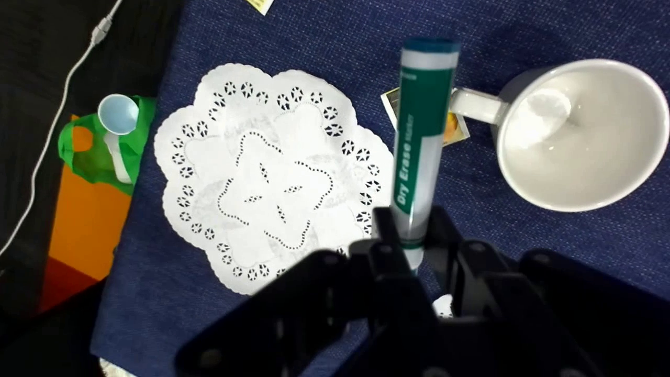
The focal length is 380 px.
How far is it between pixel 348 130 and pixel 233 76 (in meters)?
0.11

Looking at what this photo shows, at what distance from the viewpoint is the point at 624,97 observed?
241 millimetres

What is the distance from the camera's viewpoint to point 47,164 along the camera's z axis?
4.625ft

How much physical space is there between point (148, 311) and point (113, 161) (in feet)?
2.52

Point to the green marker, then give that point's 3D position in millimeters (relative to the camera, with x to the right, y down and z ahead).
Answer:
(425, 114), at (30, -26, 132)

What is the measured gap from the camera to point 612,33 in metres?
0.30

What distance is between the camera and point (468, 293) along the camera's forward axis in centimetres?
11.3

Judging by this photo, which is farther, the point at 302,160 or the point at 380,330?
the point at 302,160

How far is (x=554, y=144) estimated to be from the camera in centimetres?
30.3

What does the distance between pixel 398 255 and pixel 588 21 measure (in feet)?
0.94

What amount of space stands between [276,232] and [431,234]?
26.6 cm

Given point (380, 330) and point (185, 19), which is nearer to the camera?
point (380, 330)

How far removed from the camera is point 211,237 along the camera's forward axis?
411 millimetres

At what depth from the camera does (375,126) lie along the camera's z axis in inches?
13.74

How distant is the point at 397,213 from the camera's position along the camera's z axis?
0.511ft

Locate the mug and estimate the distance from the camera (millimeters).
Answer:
(581, 151), 279 millimeters

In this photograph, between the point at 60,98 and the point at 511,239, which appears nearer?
the point at 511,239

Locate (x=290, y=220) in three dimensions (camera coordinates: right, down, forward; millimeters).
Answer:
(-48, 32, 391)

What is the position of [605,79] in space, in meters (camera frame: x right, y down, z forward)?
(0.167, -0.069, 0.240)
